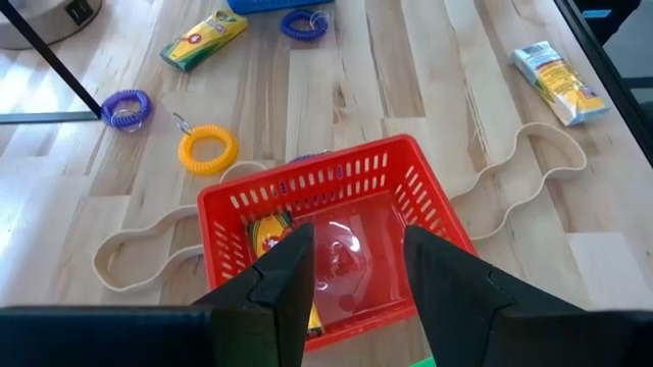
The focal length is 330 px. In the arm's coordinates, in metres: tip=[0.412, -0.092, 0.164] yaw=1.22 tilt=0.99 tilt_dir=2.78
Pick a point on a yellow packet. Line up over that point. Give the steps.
Yellow packet: at (185, 52)
Where the gripper would land: (345, 324)
Offset right in the image ≈ -0.161 m
Offset up in the image ≈ 0.269 m
Image right, in the arm's axes = (cos(yaw), sin(yaw)) = (cos(1.22), sin(1.22)) = (0.344, 0.939)
Image up, in the arm's axes = (-sin(yaw), cos(yaw)) = (-0.939, 0.344)
Move = offset right · image right + offset up · image up = -0.161 · (0.344, 0.939) + 0.269 · (-0.939, 0.344) = (-0.308, -0.059) m
Target = tip + move = (0.412, -0.092) + (-0.308, -0.059) = (0.104, -0.151) m
Distance to move = √((-0.308)² + (-0.059)²) = 0.314 m
Lined up already (within 0.02 m)? 0.314 ≥ 0.02, so no
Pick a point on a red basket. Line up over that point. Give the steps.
Red basket: at (370, 181)
Where the gripper would land: (345, 324)
Offset right in the image ≈ 0.023 m
Offset up in the image ≈ 0.108 m
Image right, in the arm's axes = (cos(yaw), sin(yaw)) = (cos(1.22), sin(1.22)) = (0.344, 0.939)
Image up, in the arm's axes = (-sin(yaw), cos(yaw)) = (-0.939, 0.344)
Move = offset right · image right + offset up · image up = 0.023 · (0.344, 0.939) + 0.108 · (-0.939, 0.344) = (-0.093, 0.059) m
Target = tip + move = (0.412, -0.092) + (-0.093, 0.059) = (0.319, -0.033) m
Distance to move = √((-0.093)² + 0.059²) = 0.110 m
Lined up already (within 0.02 m)? 0.110 ≥ 0.02, so no
